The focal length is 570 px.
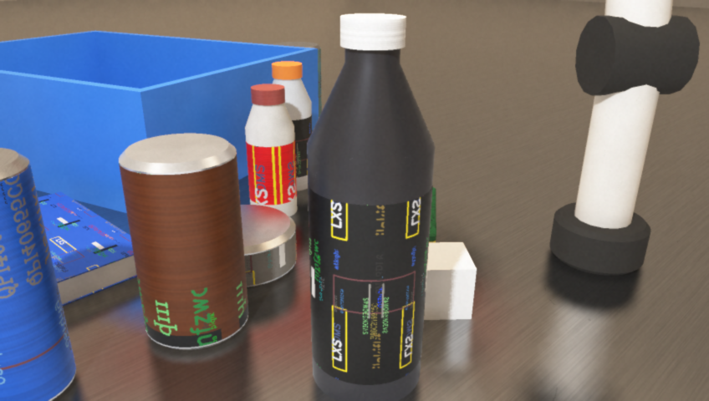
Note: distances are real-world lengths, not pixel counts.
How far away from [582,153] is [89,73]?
733 millimetres

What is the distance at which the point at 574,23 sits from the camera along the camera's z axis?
7.503 feet

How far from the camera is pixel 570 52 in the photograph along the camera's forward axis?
1549mm

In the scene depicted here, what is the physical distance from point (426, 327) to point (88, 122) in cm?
36.1

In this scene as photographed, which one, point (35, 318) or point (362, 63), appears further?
point (35, 318)

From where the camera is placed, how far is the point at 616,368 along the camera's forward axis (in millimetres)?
338

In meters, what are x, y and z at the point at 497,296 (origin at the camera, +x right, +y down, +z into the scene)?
(0.104, 0.069, 0.410)

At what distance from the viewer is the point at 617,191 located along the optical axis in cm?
42.4

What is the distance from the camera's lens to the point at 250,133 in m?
0.502

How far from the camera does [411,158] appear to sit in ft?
0.848

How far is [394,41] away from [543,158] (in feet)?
1.642

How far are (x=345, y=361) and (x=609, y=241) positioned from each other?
23.9 cm

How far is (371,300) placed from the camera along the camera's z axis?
28.0cm

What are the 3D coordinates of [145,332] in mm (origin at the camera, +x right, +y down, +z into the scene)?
(-135, 86, 366)

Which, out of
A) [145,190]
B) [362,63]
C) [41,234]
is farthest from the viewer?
[145,190]

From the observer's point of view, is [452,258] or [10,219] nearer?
[10,219]

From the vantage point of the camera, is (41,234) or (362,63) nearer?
(362,63)

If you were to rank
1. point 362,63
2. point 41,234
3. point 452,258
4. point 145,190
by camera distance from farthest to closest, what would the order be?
1. point 452,258
2. point 145,190
3. point 41,234
4. point 362,63

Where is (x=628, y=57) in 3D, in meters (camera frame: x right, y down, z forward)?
(0.183, -0.096, 0.378)

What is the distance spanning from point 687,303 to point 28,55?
2.743 feet

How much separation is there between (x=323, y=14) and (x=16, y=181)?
247.1 centimetres

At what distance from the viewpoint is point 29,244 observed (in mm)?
276

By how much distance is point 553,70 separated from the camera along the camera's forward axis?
4.199 feet
